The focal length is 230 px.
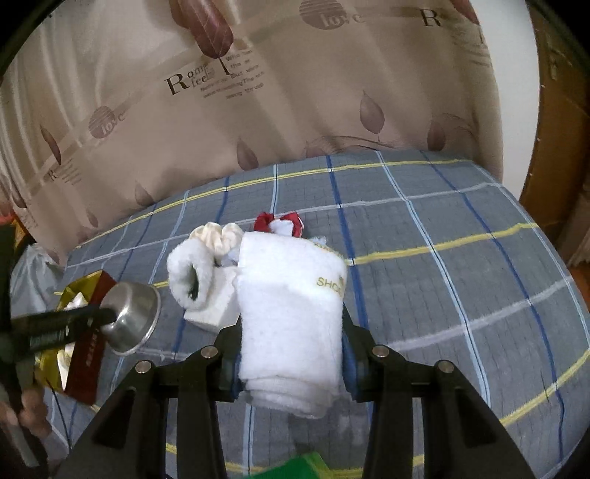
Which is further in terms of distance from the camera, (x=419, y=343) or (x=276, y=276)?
(x=419, y=343)

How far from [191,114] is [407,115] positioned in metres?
0.44

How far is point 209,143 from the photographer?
1.335ft

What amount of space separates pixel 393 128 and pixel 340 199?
224 mm

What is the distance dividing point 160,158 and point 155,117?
0.319ft

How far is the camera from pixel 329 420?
0.474 ft

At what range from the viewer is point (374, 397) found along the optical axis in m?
0.06

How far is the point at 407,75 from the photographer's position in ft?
0.98

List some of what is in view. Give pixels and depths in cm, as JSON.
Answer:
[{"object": "rolled white towel", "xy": [291, 287], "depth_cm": 10.0}, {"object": "fluffy white sock", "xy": [190, 275], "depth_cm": 21.1}, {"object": "checked bedspread", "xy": [443, 280], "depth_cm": 20.8}, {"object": "leaf-print curtain", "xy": [295, 111], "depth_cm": 36.9}, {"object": "white block", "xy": [218, 306], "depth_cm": 20.9}]

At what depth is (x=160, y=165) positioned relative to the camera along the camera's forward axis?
0.42 meters

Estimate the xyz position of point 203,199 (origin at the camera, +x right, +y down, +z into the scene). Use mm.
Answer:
(-189, -107, 440)

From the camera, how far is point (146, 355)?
0.22m

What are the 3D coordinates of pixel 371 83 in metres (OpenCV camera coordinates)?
(0.147, -0.314, 0.325)

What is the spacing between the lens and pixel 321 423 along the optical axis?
5.65 inches

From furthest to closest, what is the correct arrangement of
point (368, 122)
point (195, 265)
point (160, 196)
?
point (160, 196)
point (368, 122)
point (195, 265)

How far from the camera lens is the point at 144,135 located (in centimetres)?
36.9

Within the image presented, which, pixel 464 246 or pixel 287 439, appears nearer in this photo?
pixel 287 439

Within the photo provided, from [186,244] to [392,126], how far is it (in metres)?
0.44
